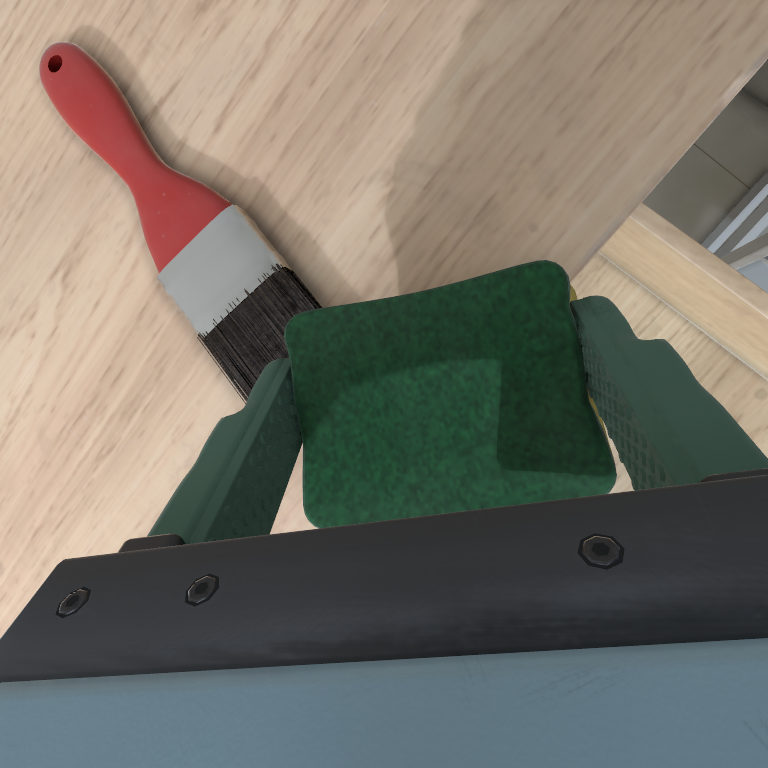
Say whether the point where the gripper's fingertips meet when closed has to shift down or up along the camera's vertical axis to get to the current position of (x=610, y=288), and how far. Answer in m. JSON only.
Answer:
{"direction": "up", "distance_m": 0.058}

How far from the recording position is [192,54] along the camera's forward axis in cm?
23.6

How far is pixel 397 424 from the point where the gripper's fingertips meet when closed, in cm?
2.4

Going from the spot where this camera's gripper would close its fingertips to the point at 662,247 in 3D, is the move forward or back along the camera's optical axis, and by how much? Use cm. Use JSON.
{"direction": "forward", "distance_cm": 12.0}

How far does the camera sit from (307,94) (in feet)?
0.734

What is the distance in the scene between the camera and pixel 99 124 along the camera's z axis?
0.232m

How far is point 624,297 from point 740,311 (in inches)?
3.14

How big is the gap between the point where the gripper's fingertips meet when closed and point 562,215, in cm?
9.7

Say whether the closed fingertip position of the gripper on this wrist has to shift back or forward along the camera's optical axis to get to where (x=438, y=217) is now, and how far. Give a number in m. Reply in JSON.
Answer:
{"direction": "forward", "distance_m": 0.060}

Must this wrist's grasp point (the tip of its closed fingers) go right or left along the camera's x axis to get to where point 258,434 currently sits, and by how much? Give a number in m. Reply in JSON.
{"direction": "left", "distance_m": 0.046}

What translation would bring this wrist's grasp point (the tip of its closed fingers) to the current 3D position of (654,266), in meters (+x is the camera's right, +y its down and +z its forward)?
(0.150, -0.063, 0.149)

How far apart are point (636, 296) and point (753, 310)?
3.41 inches

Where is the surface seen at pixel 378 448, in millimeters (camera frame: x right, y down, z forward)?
(-2, 19, 144)

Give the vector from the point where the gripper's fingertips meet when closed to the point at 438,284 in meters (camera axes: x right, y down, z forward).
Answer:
(0.009, -0.035, 0.060)

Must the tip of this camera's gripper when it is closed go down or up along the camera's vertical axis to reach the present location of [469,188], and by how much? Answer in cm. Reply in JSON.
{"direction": "up", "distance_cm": 7.4}

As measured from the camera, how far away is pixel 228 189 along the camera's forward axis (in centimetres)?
23.4

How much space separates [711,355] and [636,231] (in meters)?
0.115

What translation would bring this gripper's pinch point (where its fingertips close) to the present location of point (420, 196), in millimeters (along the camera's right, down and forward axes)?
(1, -73, 61)

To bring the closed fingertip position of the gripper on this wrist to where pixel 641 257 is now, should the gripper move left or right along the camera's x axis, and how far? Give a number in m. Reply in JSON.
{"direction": "right", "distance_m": 0.143}

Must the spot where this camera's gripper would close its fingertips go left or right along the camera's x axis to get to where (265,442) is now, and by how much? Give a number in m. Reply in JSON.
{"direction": "left", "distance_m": 0.044}
